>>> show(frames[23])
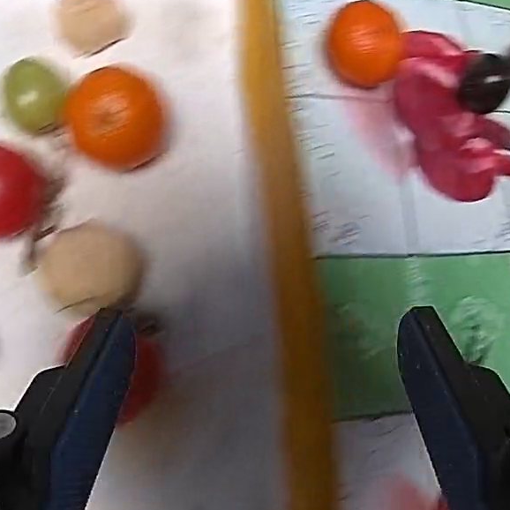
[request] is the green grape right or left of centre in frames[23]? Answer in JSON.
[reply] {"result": "left"}
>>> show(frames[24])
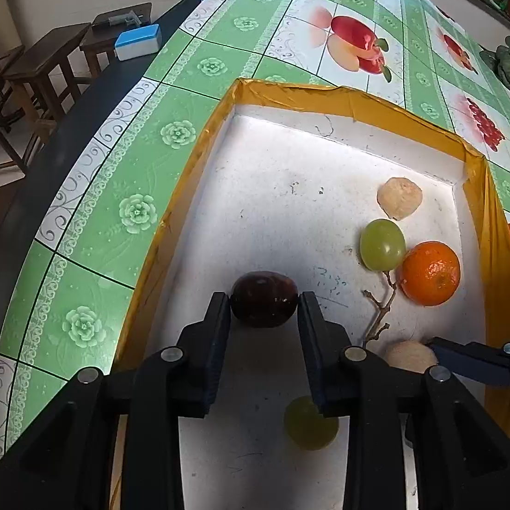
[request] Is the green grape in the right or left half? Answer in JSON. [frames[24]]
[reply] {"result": "right"}
